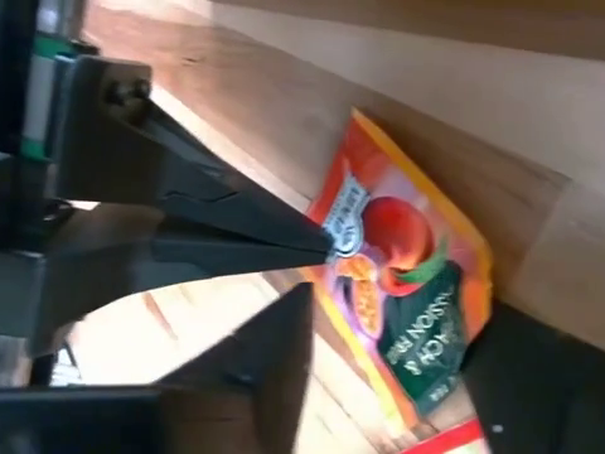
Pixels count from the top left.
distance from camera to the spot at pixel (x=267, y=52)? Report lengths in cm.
Approximately 12.4 cm.
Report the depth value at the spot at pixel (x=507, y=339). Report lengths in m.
Roughly 0.072 m from the viewpoint.
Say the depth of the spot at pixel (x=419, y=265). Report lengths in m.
It's roughly 0.092 m from the lens.
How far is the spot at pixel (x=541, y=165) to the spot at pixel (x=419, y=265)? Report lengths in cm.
3.4 cm or so.
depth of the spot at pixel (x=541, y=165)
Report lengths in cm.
That's 7.0 cm.
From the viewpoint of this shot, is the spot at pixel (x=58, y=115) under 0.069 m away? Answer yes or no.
No.
